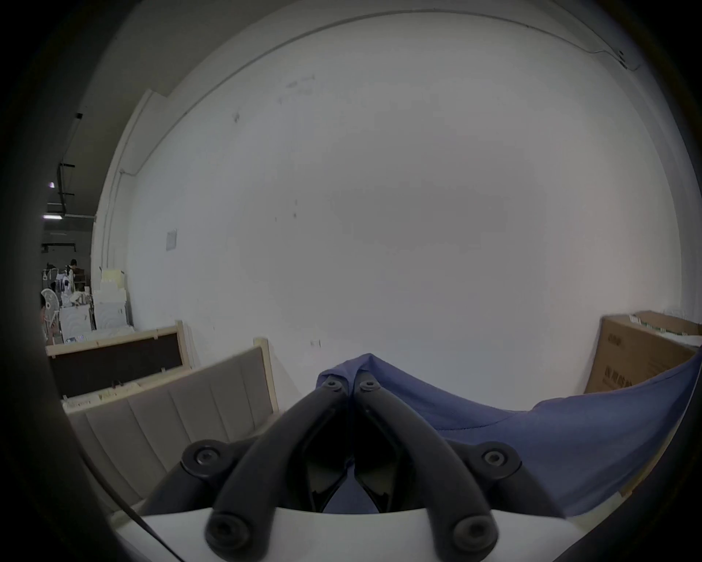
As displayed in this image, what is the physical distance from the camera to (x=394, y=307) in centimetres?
72.9

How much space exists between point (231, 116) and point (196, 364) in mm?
1851

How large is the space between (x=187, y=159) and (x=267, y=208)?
4.246ft

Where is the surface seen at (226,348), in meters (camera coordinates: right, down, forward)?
(-0.738, 0.393, 1.044)

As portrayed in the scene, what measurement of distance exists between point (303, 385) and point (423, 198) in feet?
3.06

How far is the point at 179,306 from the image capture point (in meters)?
1.22

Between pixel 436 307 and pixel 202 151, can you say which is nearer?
pixel 436 307

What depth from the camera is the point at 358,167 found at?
2.449ft

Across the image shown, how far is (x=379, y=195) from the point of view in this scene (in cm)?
72.6

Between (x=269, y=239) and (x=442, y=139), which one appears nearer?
(x=442, y=139)

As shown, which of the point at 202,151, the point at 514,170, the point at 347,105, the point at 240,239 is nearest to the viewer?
the point at 514,170

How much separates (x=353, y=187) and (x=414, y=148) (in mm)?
288

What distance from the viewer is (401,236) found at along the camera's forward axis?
27.88 inches

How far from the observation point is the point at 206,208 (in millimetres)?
1086

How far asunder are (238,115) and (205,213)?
2.470 ft

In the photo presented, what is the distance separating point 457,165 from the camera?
0.62 meters

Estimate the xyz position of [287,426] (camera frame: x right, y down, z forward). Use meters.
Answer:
(-0.023, 0.052, 0.060)

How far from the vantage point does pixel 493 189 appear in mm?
580

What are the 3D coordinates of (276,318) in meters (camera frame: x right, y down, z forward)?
(-0.343, 0.168, 0.903)

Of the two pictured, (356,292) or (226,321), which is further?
(226,321)

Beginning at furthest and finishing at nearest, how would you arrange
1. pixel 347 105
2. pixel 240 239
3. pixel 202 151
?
pixel 202 151, pixel 240 239, pixel 347 105

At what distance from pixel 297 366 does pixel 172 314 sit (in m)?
1.30

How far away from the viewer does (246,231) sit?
95.4cm
